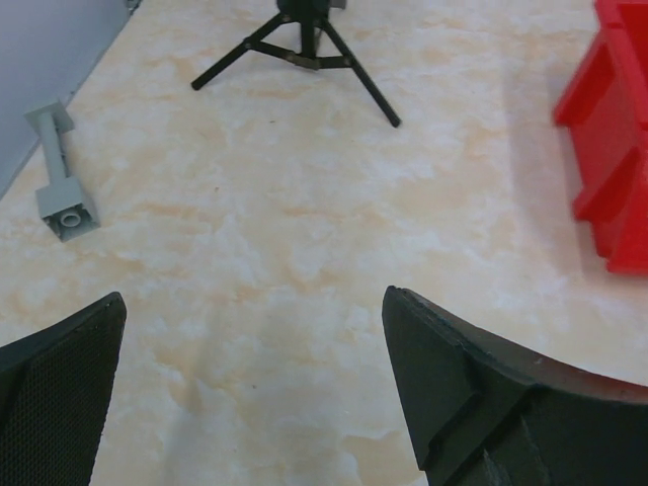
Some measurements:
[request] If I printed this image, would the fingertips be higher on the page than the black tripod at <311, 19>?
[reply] No
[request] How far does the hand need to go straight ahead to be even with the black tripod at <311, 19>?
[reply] ~289 millimetres
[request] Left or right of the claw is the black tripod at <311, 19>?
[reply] Right
